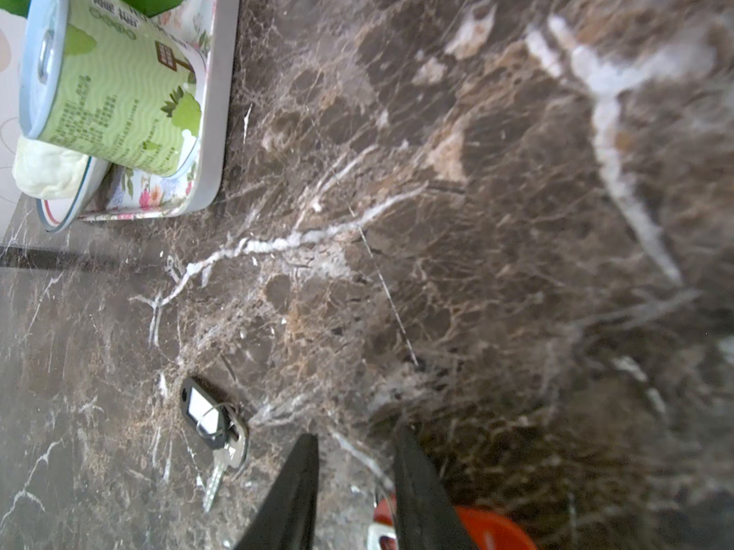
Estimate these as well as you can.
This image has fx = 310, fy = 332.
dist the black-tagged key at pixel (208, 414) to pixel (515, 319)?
146 mm
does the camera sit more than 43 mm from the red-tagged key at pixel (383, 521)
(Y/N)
Y
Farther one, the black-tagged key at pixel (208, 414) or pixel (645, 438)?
the black-tagged key at pixel (208, 414)
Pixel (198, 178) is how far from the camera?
144 mm
